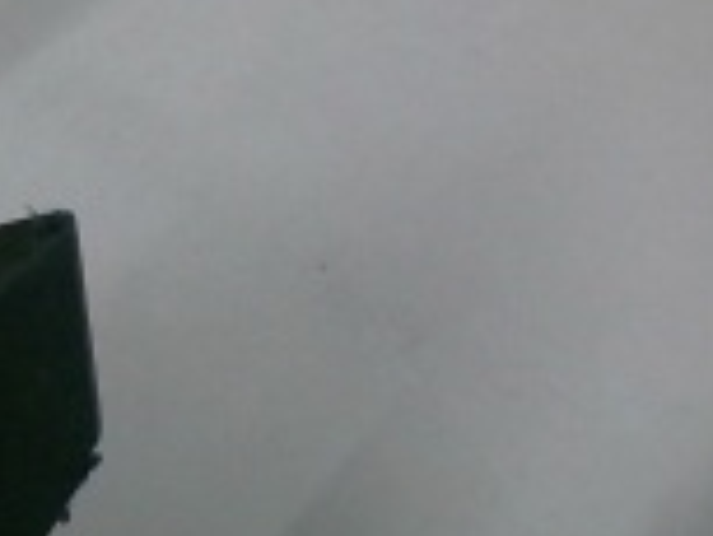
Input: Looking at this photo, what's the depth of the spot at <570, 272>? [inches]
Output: about 5.8 in
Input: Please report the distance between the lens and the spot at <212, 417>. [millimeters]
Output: about 136 mm
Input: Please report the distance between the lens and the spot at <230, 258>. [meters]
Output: about 0.149 m
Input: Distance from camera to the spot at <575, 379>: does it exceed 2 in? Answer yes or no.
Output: yes
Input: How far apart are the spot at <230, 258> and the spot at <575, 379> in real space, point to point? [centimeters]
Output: about 5.2 cm
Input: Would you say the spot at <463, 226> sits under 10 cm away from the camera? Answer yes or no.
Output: no
